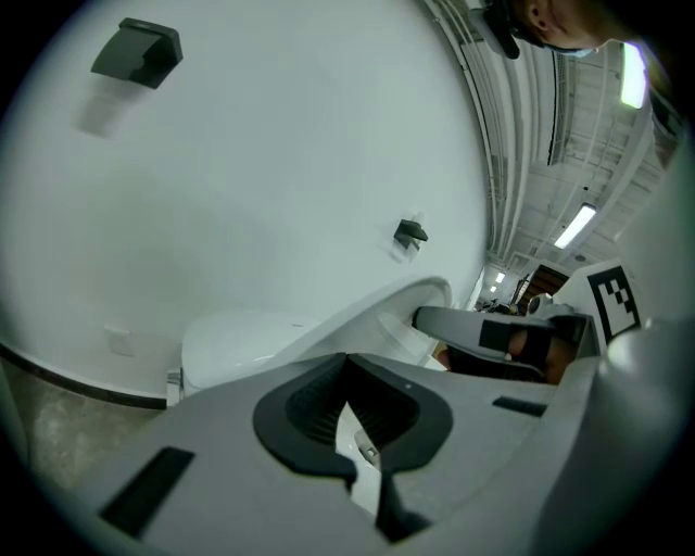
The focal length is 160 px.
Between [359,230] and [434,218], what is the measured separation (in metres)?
0.660

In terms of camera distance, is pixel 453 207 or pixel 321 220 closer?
pixel 321 220

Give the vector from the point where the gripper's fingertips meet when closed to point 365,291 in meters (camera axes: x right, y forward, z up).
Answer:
(0.085, 0.674, -0.033)

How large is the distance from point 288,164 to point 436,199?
0.889m

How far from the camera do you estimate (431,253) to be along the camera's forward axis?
1.111 metres

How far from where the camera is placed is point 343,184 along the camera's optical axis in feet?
1.631

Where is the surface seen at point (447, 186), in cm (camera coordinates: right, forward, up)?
(69.3, 93.3, 59.8)

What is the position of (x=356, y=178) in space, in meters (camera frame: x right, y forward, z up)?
(0.037, 0.516, 0.328)

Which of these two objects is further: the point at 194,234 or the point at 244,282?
the point at 244,282

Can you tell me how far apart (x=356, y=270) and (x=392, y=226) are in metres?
0.270

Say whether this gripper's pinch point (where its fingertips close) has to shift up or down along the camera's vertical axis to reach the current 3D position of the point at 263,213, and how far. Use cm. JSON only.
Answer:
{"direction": "up", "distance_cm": 21.3}

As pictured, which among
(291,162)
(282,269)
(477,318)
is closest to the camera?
(477,318)

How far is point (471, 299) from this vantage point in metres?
4.126

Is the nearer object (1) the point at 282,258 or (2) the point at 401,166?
(1) the point at 282,258

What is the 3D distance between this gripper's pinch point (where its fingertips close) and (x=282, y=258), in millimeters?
425

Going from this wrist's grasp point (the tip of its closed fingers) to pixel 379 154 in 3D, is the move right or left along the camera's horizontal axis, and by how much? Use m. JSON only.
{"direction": "right", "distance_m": 0.117}

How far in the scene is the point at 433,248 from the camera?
3.646 feet

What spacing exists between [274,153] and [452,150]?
113.7cm

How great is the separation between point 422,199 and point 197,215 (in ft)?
3.145

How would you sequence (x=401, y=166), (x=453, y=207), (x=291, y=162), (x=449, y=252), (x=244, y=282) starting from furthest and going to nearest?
(x=449, y=252) → (x=453, y=207) → (x=401, y=166) → (x=244, y=282) → (x=291, y=162)

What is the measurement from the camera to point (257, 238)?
406mm

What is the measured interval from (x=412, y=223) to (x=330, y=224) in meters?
0.407

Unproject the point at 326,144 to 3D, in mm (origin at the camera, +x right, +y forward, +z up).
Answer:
(-58, 408, 380)

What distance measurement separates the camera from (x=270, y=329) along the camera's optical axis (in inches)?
10.42

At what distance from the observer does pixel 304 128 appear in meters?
0.353

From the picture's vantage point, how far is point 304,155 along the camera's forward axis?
38.9cm

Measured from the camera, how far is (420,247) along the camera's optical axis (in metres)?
0.971
